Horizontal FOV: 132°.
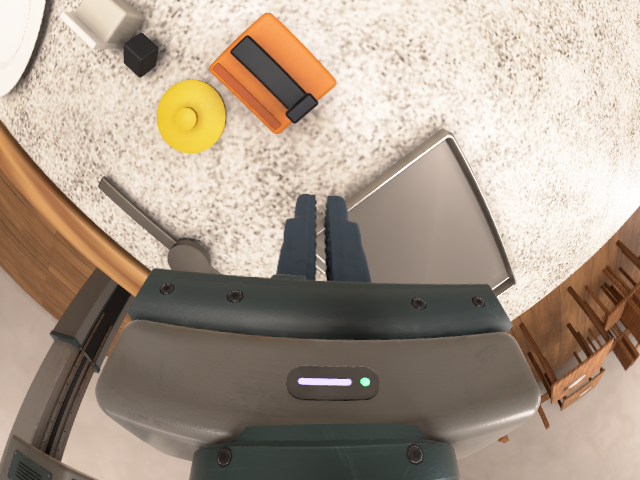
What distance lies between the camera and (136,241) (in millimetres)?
387

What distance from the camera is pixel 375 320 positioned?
6.8cm

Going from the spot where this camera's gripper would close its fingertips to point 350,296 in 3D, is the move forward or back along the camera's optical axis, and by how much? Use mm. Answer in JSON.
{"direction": "back", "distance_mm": 89}

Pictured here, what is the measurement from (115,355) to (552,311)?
10.634 ft

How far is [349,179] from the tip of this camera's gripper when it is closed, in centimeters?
20.4

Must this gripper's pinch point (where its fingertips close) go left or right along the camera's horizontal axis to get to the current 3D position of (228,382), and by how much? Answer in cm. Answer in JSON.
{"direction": "left", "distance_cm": 1.9}

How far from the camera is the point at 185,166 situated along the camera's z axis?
12.95 inches

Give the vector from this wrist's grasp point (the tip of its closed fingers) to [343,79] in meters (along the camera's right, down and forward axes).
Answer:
(0.027, -0.167, 0.120)

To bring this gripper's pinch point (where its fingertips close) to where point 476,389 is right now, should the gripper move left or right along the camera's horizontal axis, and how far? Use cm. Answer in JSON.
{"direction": "right", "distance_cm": 3.5}

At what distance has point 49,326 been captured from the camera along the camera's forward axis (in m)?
1.724

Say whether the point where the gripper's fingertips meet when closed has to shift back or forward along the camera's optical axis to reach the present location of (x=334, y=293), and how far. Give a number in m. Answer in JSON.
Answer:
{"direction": "back", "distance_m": 0.088}

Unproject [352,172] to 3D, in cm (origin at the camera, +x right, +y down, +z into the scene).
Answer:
(4.2, -8.7, 34.8)

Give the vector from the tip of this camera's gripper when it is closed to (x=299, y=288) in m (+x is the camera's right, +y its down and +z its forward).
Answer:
(-0.006, 0.031, -0.088)

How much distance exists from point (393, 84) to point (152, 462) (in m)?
3.305

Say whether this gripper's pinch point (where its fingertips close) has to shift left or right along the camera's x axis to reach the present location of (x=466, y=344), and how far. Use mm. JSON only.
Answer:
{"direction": "right", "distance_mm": 37}

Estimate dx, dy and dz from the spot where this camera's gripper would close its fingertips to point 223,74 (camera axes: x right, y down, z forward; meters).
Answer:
(-0.093, -0.141, 0.060)

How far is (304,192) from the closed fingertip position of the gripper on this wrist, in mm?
204

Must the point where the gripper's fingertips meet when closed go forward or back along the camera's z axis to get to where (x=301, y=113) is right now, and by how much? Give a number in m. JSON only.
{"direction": "forward", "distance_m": 0.061}

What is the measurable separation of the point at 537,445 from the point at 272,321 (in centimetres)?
532.2

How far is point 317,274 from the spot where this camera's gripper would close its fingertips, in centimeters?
28.5
